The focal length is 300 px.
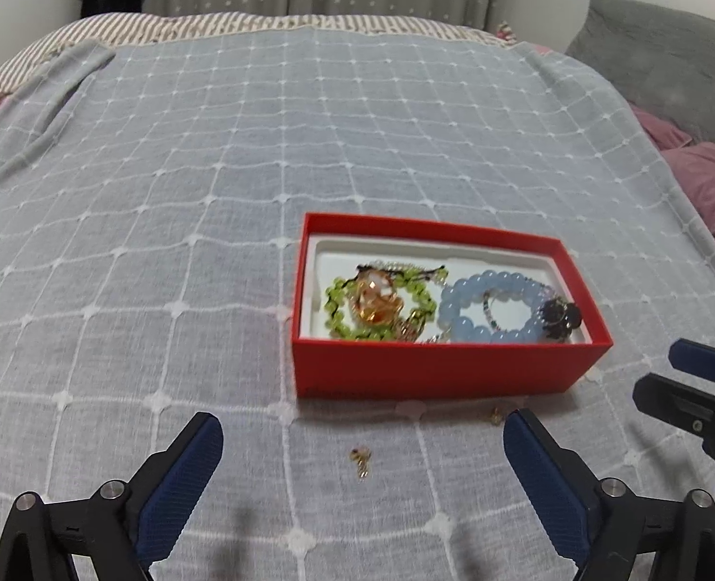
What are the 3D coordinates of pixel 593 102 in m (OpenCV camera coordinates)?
(0.481, -0.397, 0.519)

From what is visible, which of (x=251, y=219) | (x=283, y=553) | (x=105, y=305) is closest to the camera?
(x=283, y=553)

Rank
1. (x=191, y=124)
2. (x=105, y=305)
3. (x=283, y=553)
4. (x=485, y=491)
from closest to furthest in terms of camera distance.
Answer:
(x=283, y=553)
(x=485, y=491)
(x=105, y=305)
(x=191, y=124)

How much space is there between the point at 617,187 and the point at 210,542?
2.260 feet

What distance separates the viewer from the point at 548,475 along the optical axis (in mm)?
74

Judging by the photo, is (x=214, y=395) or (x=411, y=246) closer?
(x=214, y=395)

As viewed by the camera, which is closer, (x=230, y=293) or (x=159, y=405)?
(x=159, y=405)

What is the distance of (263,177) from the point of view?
338 millimetres

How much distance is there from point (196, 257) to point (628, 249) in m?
0.48

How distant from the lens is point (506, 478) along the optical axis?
0.516 feet

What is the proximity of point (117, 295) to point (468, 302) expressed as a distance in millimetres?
240

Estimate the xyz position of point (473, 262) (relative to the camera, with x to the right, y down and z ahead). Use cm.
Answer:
(7.5, -1.9, 21.5)

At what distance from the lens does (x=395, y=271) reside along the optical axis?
0.652 ft

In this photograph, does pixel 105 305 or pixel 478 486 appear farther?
pixel 105 305

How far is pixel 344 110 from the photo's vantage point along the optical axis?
1.748 ft

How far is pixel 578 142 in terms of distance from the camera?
54.1cm

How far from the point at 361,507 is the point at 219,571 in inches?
2.98

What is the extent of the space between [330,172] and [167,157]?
0.712 ft

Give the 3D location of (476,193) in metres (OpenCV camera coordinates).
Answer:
(0.138, -0.114, 0.378)

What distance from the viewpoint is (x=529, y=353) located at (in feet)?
0.51

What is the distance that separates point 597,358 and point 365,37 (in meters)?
0.80

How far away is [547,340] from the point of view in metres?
0.18

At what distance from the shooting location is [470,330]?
0.17m
